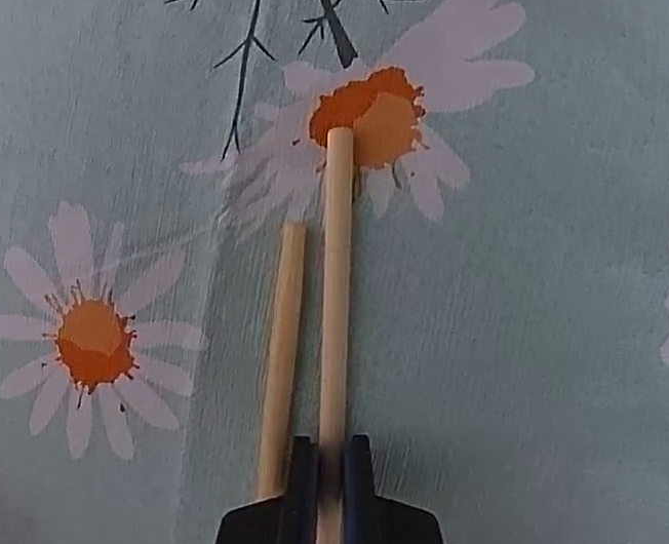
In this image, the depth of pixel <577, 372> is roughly 12 cm.
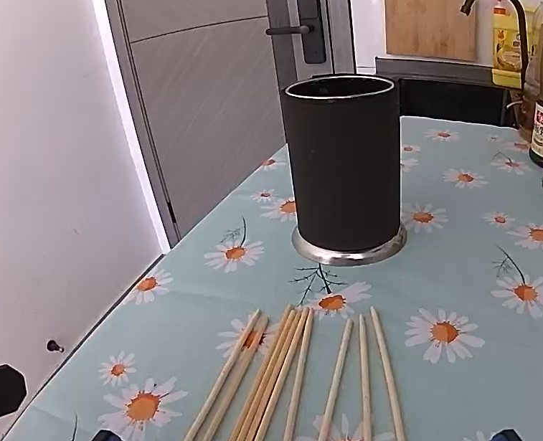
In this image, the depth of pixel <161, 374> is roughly 33 cm.
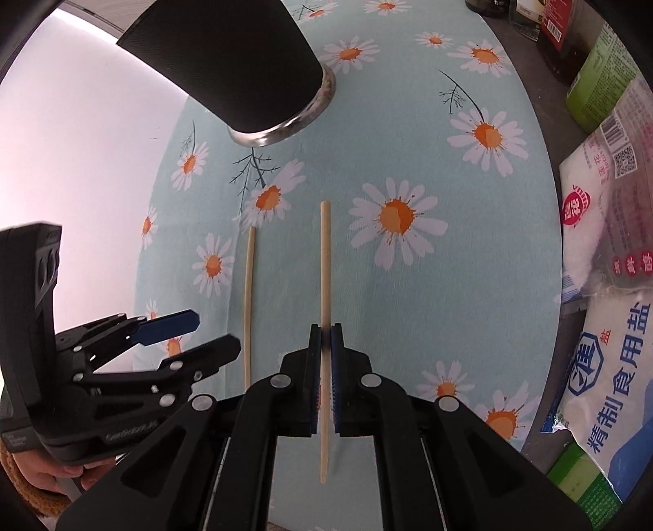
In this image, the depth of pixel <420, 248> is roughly 15 cm.
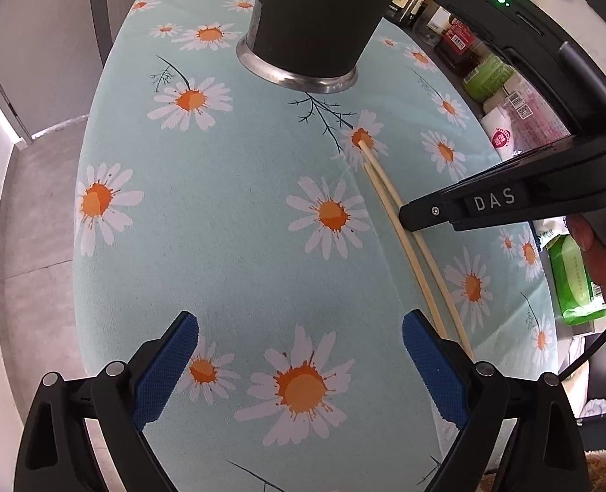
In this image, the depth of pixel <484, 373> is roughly 6 cm.
